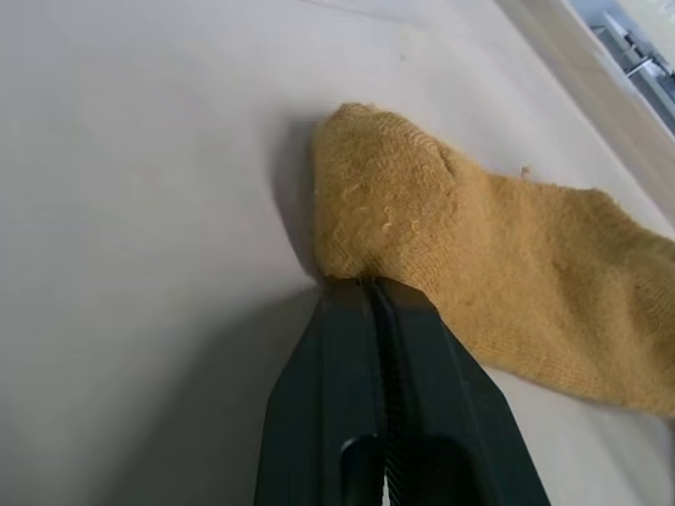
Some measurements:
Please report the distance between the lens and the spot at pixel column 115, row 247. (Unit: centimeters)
approximately 8 cm

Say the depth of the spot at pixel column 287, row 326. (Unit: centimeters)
approximately 9 cm

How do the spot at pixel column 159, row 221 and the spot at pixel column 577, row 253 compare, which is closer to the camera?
the spot at pixel column 159, row 221

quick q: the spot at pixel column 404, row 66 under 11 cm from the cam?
no

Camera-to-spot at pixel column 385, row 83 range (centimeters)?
approximately 17 cm

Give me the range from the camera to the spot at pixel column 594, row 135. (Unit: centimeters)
approximately 36 cm

